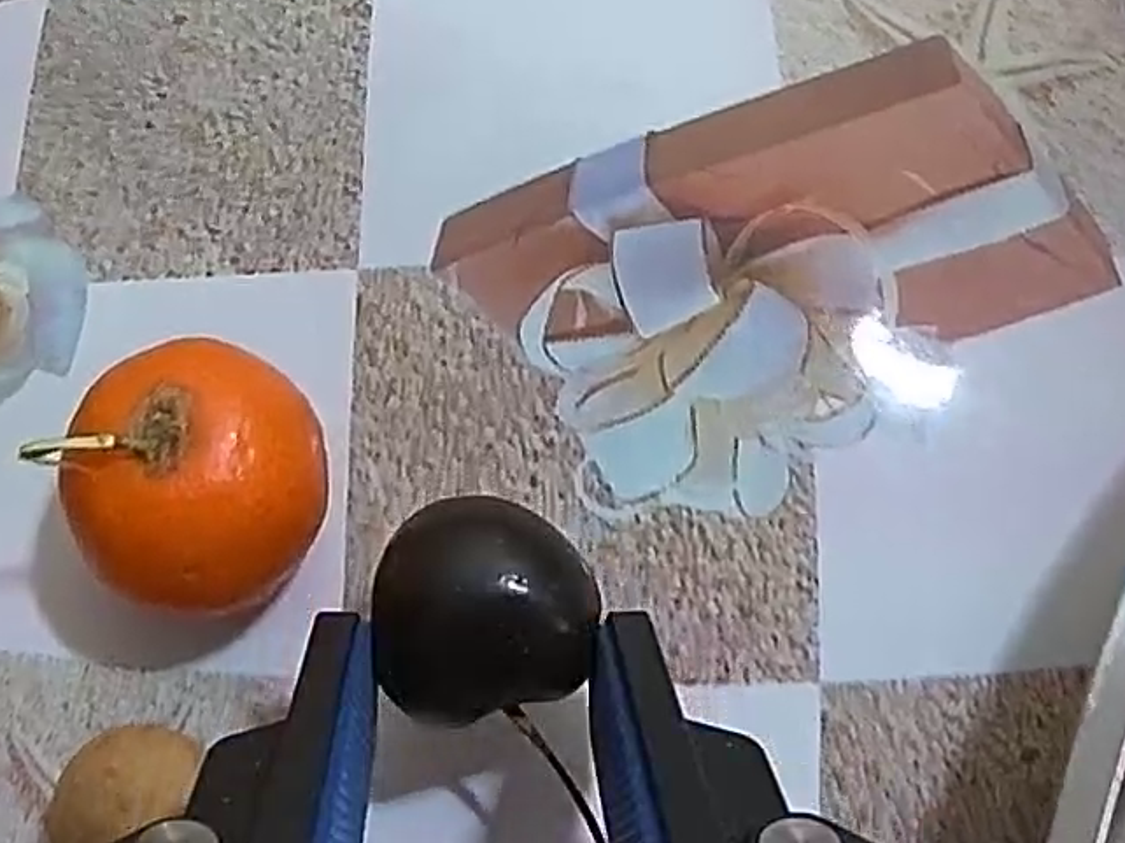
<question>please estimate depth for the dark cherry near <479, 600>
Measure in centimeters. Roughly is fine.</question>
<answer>The depth is 11 cm.</answer>
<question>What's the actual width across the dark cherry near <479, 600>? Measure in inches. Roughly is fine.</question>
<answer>Approximately 1 in.</answer>
